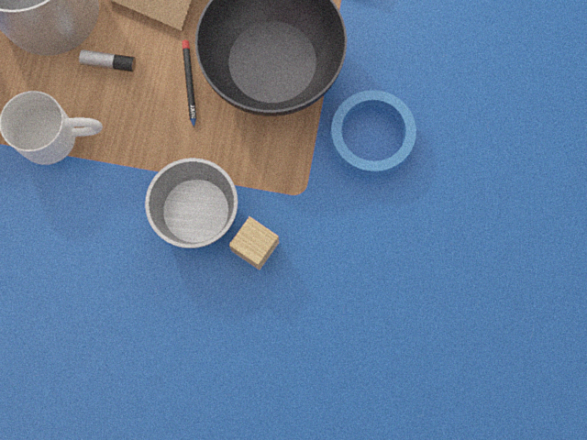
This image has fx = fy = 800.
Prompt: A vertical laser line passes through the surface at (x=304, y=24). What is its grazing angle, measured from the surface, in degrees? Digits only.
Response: 48

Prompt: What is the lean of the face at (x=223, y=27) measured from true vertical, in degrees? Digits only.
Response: 39

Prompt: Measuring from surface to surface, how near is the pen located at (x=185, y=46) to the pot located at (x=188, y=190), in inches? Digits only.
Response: 2

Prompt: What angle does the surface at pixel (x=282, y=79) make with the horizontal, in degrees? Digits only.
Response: 0

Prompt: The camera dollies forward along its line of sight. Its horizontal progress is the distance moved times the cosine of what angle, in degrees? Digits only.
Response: 78

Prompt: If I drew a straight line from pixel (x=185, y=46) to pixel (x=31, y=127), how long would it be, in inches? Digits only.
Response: 8

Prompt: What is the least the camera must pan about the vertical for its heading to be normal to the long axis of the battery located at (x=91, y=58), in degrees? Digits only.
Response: 8

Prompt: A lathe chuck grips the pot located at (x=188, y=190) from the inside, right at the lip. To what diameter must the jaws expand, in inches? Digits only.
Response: 4

